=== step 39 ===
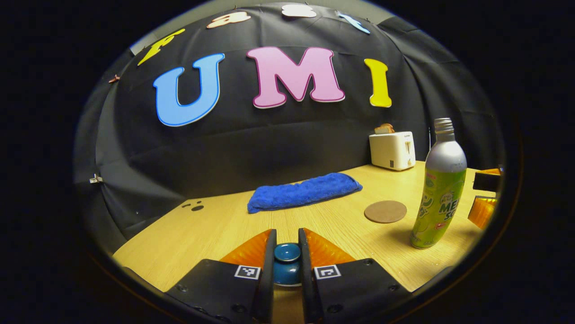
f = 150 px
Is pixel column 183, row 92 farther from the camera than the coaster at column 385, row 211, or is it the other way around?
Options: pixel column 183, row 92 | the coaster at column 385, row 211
pixel column 183, row 92
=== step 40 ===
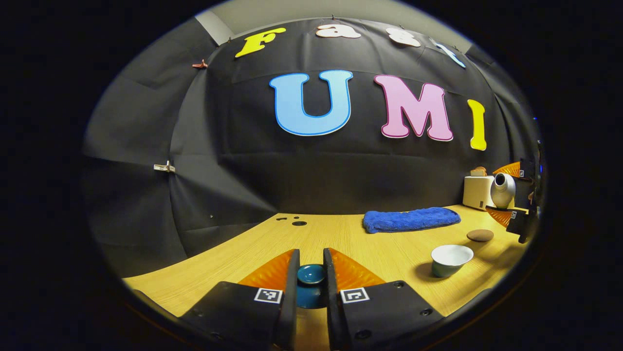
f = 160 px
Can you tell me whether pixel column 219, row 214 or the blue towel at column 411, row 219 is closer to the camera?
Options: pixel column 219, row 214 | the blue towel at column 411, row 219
the blue towel at column 411, row 219
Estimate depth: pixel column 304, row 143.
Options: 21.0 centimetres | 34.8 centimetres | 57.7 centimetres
57.7 centimetres
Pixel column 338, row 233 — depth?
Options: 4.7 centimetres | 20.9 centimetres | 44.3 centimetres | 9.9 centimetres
44.3 centimetres
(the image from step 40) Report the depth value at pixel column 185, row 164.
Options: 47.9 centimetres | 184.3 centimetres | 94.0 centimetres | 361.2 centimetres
47.9 centimetres
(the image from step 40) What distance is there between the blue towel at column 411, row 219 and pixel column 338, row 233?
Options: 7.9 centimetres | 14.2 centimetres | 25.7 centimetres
25.7 centimetres
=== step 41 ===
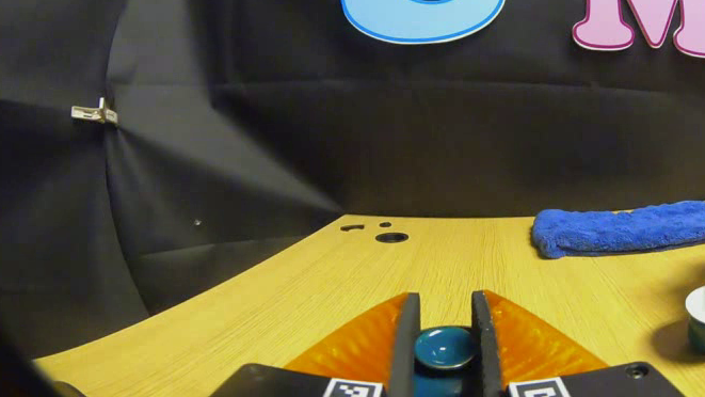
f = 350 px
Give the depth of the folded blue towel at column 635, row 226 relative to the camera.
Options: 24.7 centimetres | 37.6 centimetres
37.6 centimetres
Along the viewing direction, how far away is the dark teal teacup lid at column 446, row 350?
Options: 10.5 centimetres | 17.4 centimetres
10.5 centimetres
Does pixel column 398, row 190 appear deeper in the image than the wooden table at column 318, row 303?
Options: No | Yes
Yes
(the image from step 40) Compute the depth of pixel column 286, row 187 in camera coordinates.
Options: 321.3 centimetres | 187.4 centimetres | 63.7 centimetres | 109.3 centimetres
63.7 centimetres
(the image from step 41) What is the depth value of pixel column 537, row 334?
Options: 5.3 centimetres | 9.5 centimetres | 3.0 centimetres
9.5 centimetres
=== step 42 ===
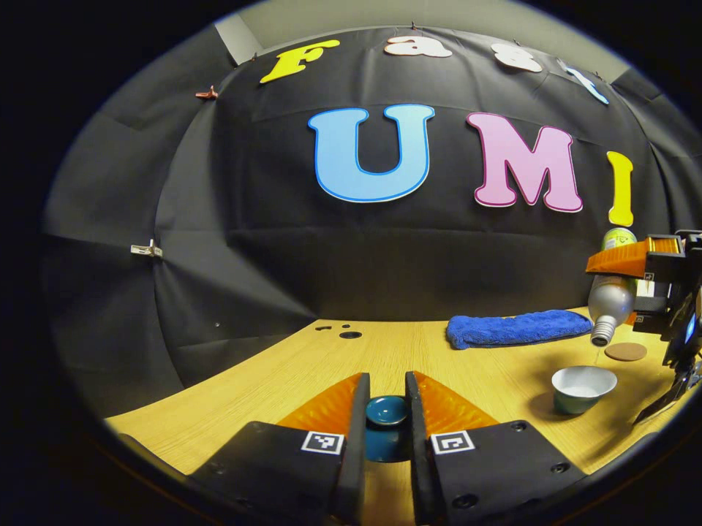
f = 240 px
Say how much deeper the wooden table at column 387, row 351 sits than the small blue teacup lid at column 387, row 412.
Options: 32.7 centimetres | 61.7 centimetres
32.7 centimetres
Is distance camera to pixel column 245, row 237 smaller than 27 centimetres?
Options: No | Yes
No
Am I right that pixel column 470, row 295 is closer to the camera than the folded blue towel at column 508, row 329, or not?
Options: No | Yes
No
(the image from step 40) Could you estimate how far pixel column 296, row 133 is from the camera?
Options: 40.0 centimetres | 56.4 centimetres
56.4 centimetres
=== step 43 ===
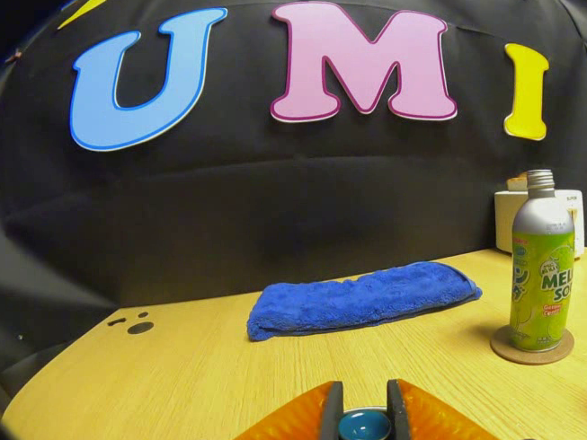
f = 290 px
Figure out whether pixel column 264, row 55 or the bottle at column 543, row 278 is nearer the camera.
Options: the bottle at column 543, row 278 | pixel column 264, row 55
the bottle at column 543, row 278
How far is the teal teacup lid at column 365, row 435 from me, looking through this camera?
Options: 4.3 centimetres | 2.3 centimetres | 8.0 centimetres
8.0 centimetres
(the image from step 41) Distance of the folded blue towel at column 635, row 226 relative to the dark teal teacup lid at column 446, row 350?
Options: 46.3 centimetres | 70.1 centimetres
46.3 centimetres
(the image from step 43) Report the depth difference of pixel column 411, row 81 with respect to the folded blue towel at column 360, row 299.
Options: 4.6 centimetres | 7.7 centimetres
7.7 centimetres
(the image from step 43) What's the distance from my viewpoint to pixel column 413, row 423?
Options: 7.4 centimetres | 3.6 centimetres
7.4 centimetres
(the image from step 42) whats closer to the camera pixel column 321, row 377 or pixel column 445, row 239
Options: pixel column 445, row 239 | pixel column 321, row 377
pixel column 321, row 377
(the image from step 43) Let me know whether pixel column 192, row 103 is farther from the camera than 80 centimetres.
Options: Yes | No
No
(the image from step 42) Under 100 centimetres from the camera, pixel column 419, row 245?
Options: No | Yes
Yes
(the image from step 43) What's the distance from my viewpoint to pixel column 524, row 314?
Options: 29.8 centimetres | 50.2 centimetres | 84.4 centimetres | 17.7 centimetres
17.7 centimetres
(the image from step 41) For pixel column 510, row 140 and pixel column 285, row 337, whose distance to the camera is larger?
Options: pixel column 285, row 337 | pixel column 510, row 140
pixel column 510, row 140
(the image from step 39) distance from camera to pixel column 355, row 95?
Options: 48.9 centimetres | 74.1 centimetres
48.9 centimetres
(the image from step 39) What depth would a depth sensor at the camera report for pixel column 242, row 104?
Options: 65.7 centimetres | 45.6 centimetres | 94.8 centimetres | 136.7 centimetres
45.6 centimetres
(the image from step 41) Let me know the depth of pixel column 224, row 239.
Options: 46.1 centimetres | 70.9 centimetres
70.9 centimetres
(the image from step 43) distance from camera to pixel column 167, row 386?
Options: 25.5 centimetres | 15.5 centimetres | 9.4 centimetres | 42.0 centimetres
25.5 centimetres
